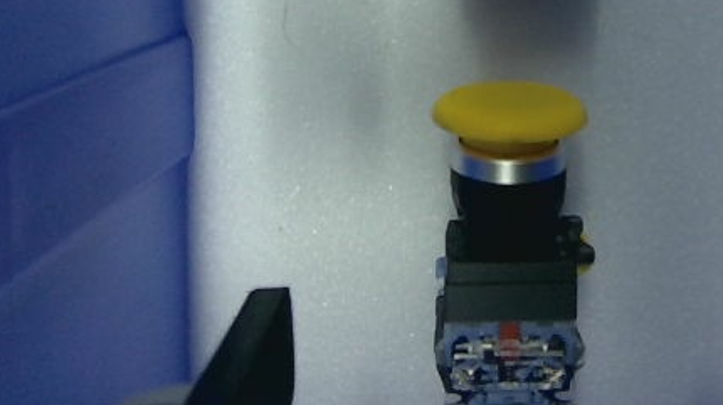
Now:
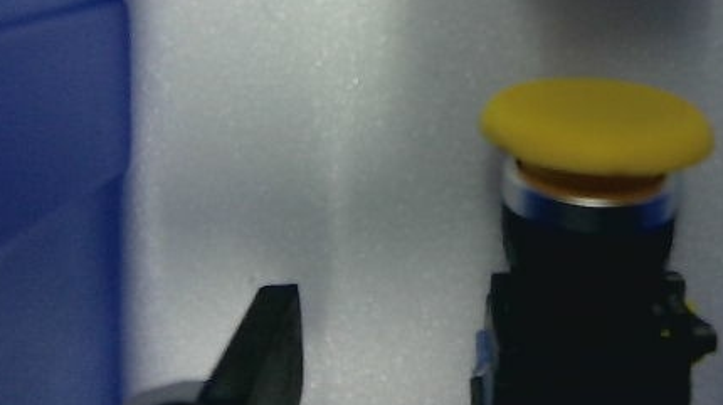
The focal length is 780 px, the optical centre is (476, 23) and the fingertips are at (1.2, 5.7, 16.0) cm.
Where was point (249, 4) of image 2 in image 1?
[276, 35]
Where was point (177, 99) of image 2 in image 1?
[226, 102]
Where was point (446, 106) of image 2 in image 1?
[414, 103]
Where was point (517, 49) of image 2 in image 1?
[462, 62]
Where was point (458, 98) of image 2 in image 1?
[422, 96]
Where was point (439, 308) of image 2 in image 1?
[414, 247]
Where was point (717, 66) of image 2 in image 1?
[603, 70]
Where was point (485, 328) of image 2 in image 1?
[442, 255]
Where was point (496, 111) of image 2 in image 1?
[442, 105]
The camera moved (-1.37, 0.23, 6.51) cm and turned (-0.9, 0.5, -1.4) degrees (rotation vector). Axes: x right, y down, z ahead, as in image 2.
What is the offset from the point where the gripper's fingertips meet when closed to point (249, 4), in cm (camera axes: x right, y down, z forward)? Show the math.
In image 1: (276, 35)
Lens distortion: small
Corrected for the turn = (276, 35) rotated by (0.9, -0.5, 1.4) degrees = (269, 18)
Parallax in x = 269 − 249 = 20 px
Pixels from centre = 269 − 476 = -207 px
Depth = (focal length × move right − pixels from centre × move ahead) ÷ parallax = (780 × (-1.37) − (-207) × 6.51) ÷ 20 = (-1068.6 − (-1347.57)) ÷ 20 = 278.97 ÷ 20 = 13.9 cm
Right of the camera = (x − centre x) × depth ÷ focal length = (249 − 476) × 13.9 ÷ 780 = -4.0 cm
Down from the camera = (y − centre y) × depth ÷ focal length = (4 − 23) × 13.9 ÷ 780 = -0.3 cm
Offset = (right, down, depth) − fingertips = (-4.0, -0.3, 13.9) − (1.2, 5.7, 16.0) = (-5.2, -6.0, -2.1) cm
If I closed now, would that point be between the fingertips? no
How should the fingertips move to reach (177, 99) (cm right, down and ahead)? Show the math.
In image 1: (226, 102)
Lens distortion: small
Corrected for the turn = (226, 102) rotated by (0.9, -0.5, 1.4) degrees = (217, 84)
Parallax in x = 217 − 177 = 40 px
Pixels from centre = 217 − 476 = -259 px
Depth = (focal length × move right − pixels from centre × move ahead) ÷ parallax = (780 × (-1.37) − (-259) × 6.51) ÷ 40 = (-1068.6 − (-1686.09)) ÷ 40 = 617.49 ÷ 40 = 15.4 cm
Right of the camera = (x − centre x) × depth ÷ focal length = (177 − 476) × 15.4 ÷ 780 = -5.9 cm
Down from the camera = (y − centre y) × depth ÷ focal length = (99 − 23) × 15.4 ÷ 780 = 1.5 cm
Offset = (right, down, depth) − fingertips = (-5.9, 1.5, 15.4) − (1.2, 5.7, 16.0) = (-7.1, -4.2, -0.6) cm
If I closed now, would that point be between the fingertips? no
